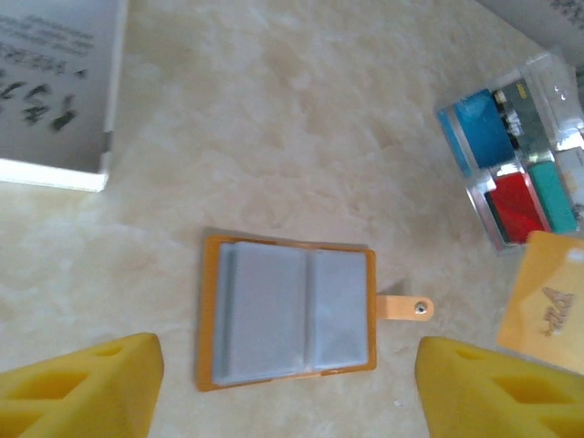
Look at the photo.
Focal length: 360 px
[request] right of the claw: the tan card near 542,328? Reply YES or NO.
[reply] YES
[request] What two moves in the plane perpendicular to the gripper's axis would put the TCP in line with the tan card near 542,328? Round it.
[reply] 17 cm to the right and 9 cm down
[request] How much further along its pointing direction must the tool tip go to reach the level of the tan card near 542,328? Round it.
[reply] 11 cm
